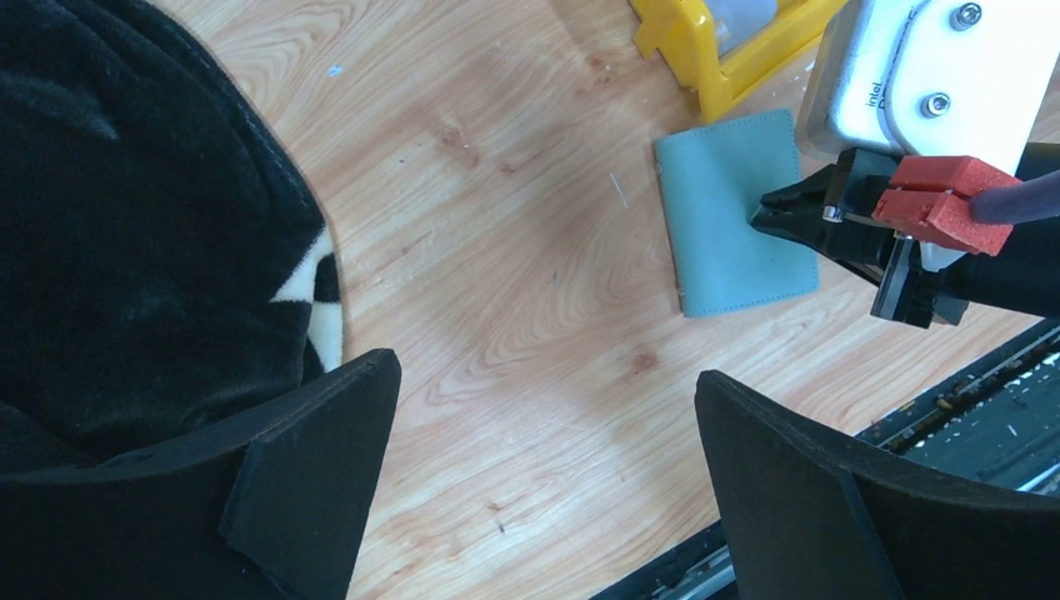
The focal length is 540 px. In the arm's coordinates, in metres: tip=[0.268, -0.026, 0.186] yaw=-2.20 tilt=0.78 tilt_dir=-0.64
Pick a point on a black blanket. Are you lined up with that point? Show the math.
Black blanket: pixel (126, 188)
Going straight down, the gripper lands at: (537, 310)
Error right in the image ≈ -0.164 m
Error up in the image ≈ 0.057 m
Image right, in the arm's axes = (cos(yaw), sin(yaw)) = (cos(-2.20), sin(-2.20)) = (-0.589, -0.808)
Image up, in the arm's axes = (-sin(yaw), cos(yaw)) = (0.808, -0.589)
Move = error right · image right + error up · image up = -0.164 · (-0.589, -0.808) + 0.057 · (0.808, -0.589) = (0.143, 0.099) m
Target = tip + move = (0.268, -0.026) + (0.143, 0.099) = (0.411, 0.073) m
Distance to move = √(0.143² + 0.099²) = 0.174 m
Lined up (within 0.02 m)? 0.174 ≥ 0.02, so no
